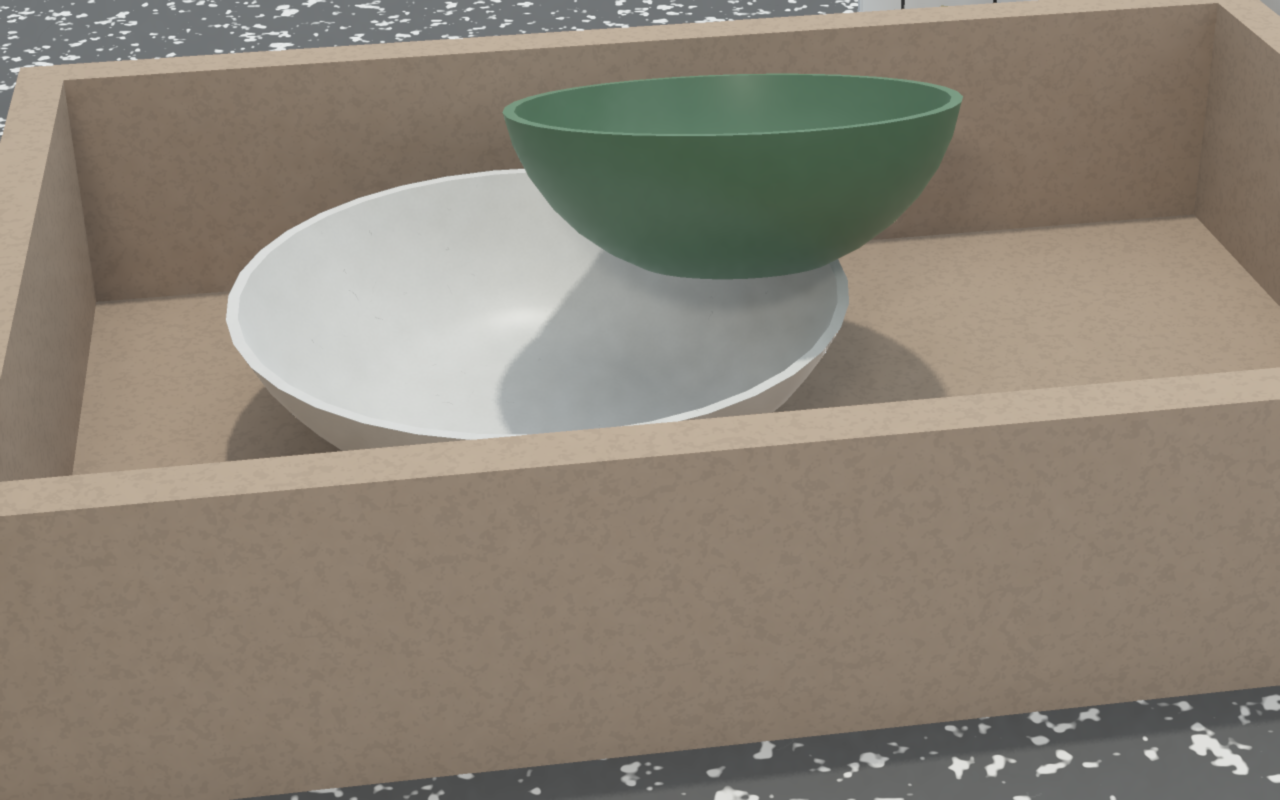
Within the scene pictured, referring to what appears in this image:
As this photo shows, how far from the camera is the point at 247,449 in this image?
0.595m

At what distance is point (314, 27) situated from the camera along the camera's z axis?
2.977 feet

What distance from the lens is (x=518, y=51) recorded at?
0.659 meters

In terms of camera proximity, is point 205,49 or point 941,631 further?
point 205,49

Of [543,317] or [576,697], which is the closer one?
[576,697]

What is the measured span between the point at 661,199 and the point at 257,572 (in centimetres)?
14.9

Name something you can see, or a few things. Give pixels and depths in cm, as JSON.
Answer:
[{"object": "bowl", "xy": [734, 177], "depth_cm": 52.8}]

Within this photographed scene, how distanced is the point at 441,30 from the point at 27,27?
17.3cm

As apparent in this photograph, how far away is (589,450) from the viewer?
17.64 inches

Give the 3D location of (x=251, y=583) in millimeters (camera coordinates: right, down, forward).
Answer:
(-79, 37, 445)

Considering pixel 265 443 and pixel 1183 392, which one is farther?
pixel 265 443

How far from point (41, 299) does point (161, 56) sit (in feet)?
1.133

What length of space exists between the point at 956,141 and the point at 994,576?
254 mm

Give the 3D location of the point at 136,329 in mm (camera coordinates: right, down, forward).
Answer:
(-151, -21, 660)

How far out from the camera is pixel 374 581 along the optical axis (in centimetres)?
44.9

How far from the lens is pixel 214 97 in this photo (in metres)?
0.652

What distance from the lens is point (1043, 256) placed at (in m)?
0.695

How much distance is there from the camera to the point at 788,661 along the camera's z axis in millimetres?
475
